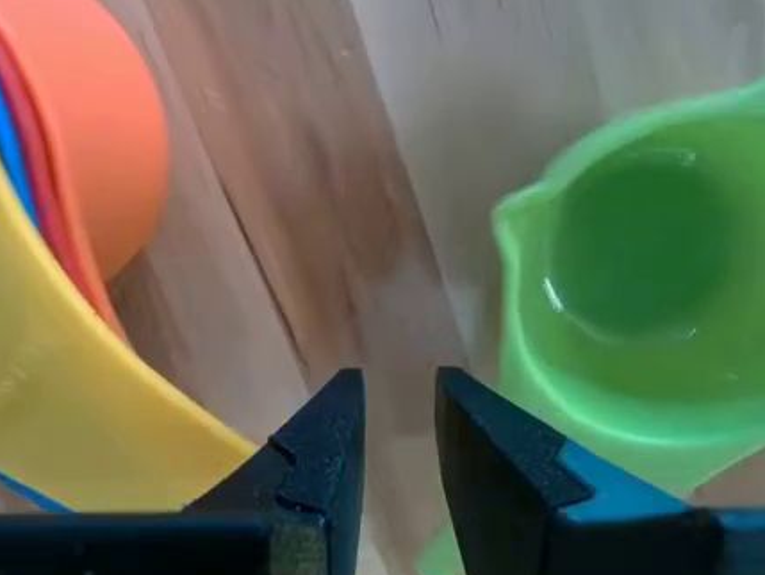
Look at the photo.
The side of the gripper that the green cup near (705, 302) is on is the right.
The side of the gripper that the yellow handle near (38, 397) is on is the left.
